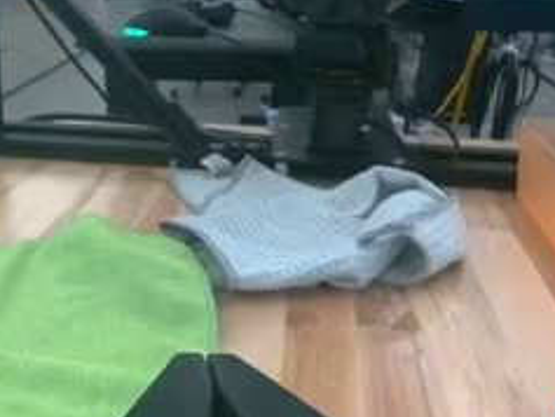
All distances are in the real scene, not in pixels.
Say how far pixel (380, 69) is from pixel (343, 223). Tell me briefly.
Estimated: 20.4 cm.
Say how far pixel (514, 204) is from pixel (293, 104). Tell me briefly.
Estimated: 21.5 cm.
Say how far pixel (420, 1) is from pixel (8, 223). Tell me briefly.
Estimated: 35.5 cm.
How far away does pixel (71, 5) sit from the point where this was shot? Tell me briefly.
About 71.3 cm from the camera.
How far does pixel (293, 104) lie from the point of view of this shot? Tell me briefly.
Roughly 74.5 cm from the viewpoint.
